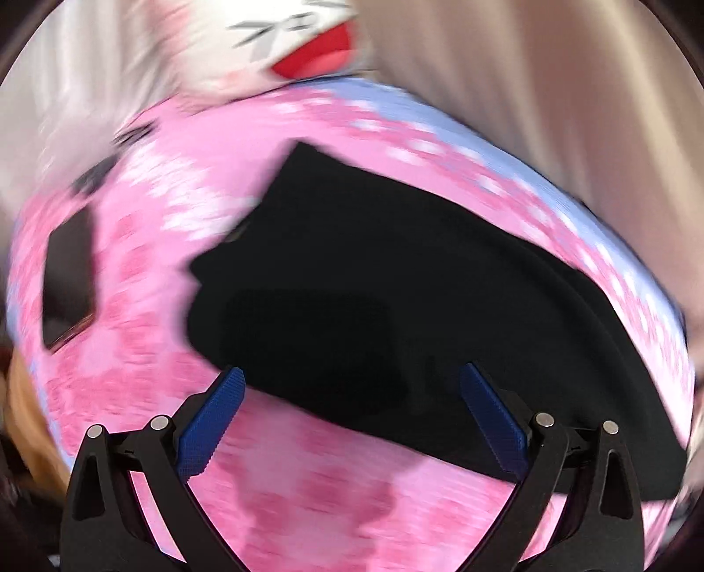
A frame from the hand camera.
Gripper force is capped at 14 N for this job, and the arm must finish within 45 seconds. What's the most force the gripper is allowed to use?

The gripper force is capped at 14 N.

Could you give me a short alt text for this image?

A black garment lies spread on a pink patterned bedspread, with two gripper fingers reaching in from the bottom.

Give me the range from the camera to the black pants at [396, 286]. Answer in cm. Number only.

19.1

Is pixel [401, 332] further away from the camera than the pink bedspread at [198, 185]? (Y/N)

N

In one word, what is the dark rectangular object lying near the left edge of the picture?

Phone

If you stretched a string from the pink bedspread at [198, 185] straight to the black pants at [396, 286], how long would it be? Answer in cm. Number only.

21.2

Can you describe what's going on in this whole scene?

A piece of black clothing is laid out on a pink bedspread with white and darker pink patterns and a blue border. A cushion with a drawn face sits at the top, and a dark phone lies on the left. Two black gripper fingers with blue pads come in from the bottom of the view.

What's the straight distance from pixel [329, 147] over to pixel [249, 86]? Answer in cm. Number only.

21.3

